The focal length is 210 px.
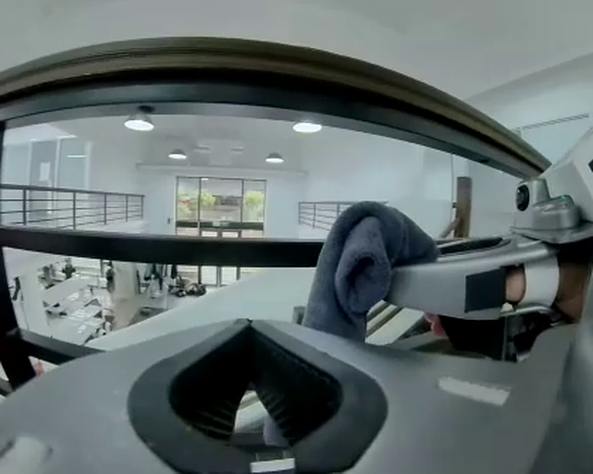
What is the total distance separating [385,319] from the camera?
7.295 feet

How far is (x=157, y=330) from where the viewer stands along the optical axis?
167.6 cm

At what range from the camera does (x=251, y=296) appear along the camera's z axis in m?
1.828

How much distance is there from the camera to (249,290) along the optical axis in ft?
5.966

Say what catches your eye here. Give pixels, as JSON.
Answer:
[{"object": "ceiling lights", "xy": [140, 125]}]
